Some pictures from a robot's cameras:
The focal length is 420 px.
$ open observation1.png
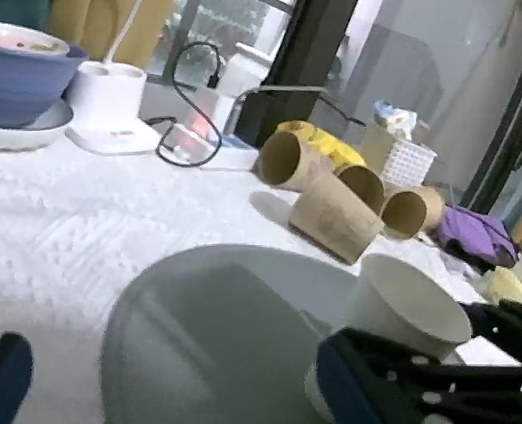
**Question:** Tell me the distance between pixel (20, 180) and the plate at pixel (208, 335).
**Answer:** 19.3 cm

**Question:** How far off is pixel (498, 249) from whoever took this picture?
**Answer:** 65.4 cm

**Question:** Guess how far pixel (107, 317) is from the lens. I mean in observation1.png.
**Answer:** 21.2 cm

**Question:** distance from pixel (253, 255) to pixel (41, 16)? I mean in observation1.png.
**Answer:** 34.8 cm

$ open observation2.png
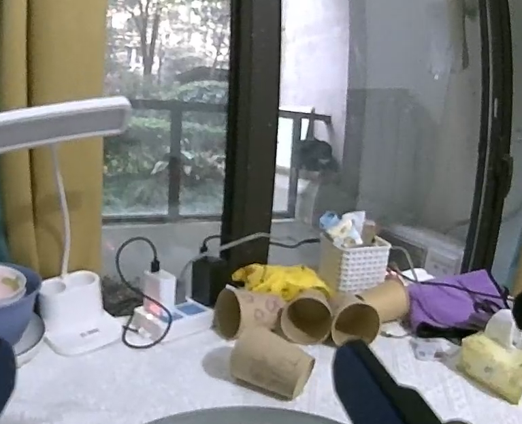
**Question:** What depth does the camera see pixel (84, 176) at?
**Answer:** 51.3 cm

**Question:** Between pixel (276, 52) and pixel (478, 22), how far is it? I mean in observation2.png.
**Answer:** 83.9 cm

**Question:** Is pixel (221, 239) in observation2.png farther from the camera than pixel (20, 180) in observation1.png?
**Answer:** yes

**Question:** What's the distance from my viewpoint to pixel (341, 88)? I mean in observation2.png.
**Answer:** 84.8 cm

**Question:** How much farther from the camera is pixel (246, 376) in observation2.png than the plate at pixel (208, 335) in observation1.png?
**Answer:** 21.9 cm

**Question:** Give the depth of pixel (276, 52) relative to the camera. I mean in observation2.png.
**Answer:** 70.0 cm

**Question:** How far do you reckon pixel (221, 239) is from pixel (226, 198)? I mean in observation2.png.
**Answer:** 7.9 cm

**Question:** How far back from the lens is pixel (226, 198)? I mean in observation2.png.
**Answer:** 76.8 cm

